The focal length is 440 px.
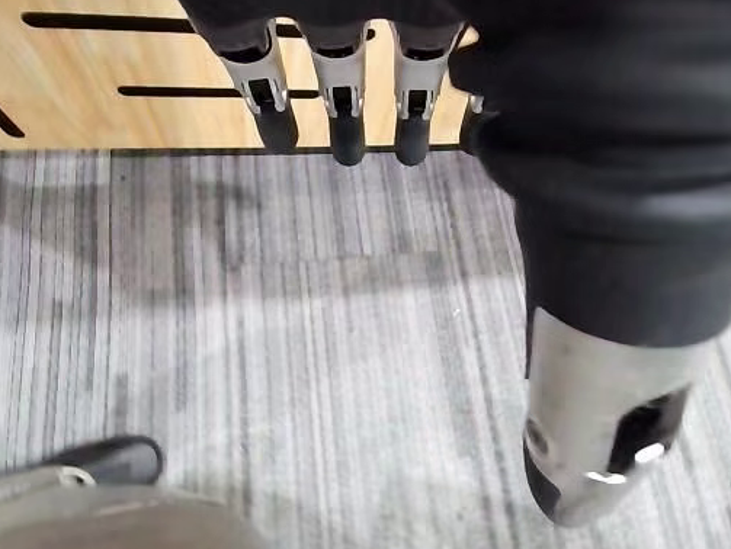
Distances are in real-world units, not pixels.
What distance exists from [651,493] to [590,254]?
0.743 meters

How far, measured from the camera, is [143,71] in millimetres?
426

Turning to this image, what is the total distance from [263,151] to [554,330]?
65.4cm

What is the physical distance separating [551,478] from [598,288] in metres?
0.055

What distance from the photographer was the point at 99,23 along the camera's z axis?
0.367 metres

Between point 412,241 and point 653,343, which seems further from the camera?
point 412,241

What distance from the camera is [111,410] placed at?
1.826 ft

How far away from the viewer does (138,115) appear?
1.621ft

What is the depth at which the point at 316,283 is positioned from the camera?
2.080 feet

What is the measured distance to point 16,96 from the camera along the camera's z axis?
0.447 metres

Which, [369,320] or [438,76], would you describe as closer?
[438,76]

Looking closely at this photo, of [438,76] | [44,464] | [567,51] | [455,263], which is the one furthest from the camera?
[455,263]

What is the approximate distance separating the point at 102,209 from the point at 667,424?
69.1cm

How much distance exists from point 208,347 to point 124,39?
360 millimetres

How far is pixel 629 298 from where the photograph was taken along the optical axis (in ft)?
0.220

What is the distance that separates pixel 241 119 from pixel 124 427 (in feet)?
1.293

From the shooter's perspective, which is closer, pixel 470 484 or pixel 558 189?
pixel 558 189

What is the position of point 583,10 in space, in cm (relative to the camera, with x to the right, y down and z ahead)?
(2.5, -3.0, 4.8)

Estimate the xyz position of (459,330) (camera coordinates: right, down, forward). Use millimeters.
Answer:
(140, 82, 643)

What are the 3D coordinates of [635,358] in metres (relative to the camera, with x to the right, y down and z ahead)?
(0.046, 0.014, 0.073)

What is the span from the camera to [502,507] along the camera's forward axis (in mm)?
586

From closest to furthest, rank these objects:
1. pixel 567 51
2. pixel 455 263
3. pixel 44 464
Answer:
pixel 567 51
pixel 44 464
pixel 455 263

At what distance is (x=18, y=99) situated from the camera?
0.452 meters
